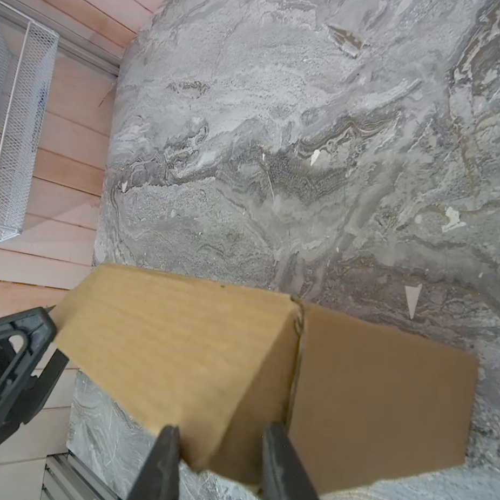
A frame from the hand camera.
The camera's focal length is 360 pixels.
What length does the cardboard have, in centimeters? Tell me briefly.
Somewhere around 19.9 centimeters.

